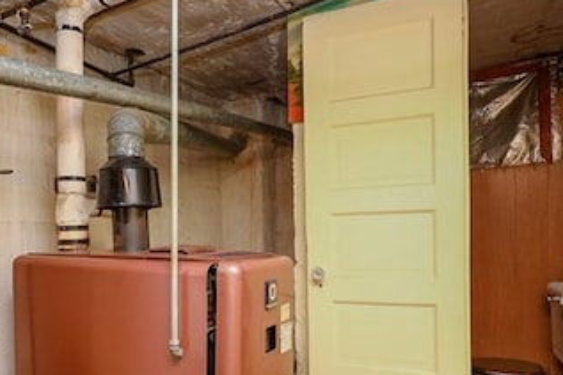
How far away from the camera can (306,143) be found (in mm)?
2165

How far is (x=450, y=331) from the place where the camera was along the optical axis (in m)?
1.89

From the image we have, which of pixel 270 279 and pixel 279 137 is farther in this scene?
pixel 279 137

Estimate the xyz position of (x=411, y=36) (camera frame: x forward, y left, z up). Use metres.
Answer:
(2.06, -0.49, 0.58)

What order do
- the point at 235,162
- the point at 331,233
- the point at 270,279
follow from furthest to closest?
the point at 235,162 → the point at 331,233 → the point at 270,279

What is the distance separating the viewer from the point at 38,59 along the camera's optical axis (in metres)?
2.14

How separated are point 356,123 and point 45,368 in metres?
1.58

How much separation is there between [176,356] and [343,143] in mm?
1213

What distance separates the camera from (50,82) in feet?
4.94

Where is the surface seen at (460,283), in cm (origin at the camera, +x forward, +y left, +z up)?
(189, -67, -38)

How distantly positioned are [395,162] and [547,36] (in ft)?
4.61

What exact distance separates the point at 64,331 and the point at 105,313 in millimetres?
223

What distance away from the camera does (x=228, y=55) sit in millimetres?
2744

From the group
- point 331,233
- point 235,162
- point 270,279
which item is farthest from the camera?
point 235,162

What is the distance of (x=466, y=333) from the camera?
6.15 ft

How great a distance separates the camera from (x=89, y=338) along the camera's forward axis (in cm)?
141

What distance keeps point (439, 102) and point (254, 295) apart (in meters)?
1.12

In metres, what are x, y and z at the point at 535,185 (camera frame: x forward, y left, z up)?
(3.14, -1.50, -0.02)

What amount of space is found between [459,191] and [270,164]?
1810 mm

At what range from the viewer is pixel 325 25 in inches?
86.0

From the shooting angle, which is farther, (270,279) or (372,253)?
(372,253)

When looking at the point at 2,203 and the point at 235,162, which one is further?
the point at 235,162

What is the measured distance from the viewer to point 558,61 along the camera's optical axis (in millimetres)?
3152
